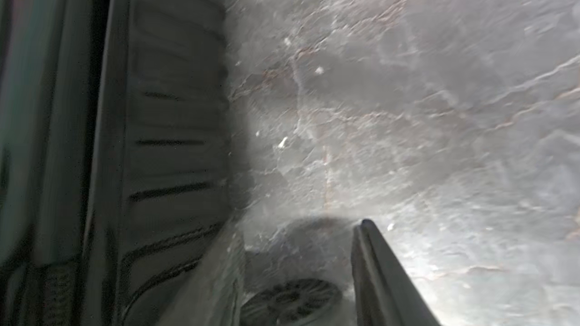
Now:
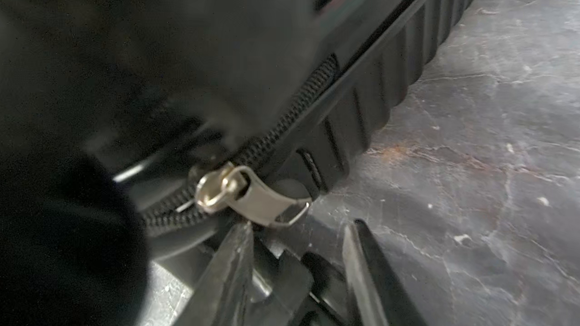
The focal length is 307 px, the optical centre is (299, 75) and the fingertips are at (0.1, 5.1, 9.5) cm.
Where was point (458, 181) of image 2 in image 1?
[266, 98]
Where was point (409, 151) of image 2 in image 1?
[230, 98]
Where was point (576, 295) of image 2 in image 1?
[355, 129]
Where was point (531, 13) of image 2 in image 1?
out of view
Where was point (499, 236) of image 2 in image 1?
[303, 121]
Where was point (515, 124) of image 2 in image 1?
[284, 16]
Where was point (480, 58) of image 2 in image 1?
out of view
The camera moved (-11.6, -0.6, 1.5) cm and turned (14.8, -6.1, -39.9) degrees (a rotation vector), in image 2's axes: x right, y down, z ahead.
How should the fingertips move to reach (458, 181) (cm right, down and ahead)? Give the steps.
Match in image 1: (266, 98)
Lens distortion: small
Without the rotation = (266, 98) rotated by (-14.8, 6.1, 39.9) degrees = (261, 157)
Shift in x = 261 − 458 = -197 px
Pixels from centre = 261 − 299 = -38 px
Depth = (focal length × move right − pixels from centre × move ahead) / shift = (307 × (-11.6) − (-38) × 1.5) / (-197) = (-3561.2 − (-57)) / (-197) = -3504.2 / (-197) = 17.8 cm
Right of the camera ≈ 9.3 cm
Down from the camera ≈ 5.8 cm
Offset = (right, down, depth) − fingertips = (9.3, 5.8, 17.8) − (0.1, 5.1, 9.5) = (9.2, 0.7, 8.3) cm
Is that point where the fingertips would close? no
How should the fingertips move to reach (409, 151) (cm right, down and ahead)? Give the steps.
Match in image 1: (230, 98)
Lens distortion: small
Without the rotation = (230, 98) rotated by (-14.8, 6.1, 39.9) degrees = (234, 133)
Shift in x = 234 − 409 = -175 px
Pixels from centre = 234 − 299 = -65 px
Depth = (focal length × move right − pixels from centre × move ahead) / shift = (307 × (-11.6) − (-65) × 1.5) / (-175) = (-3561.2 − (-97.5)) / (-175) = -3463.7 / (-175) = 19.8 cm
Right of the camera ≈ 7.2 cm
Down from the camera ≈ 4.6 cm
Offset = (right, down, depth) − fingertips = (7.2, 4.6, 19.8) − (0.1, 5.1, 9.5) = (7.1, -0.5, 10.3) cm
Is that point where the fingertips would close? no
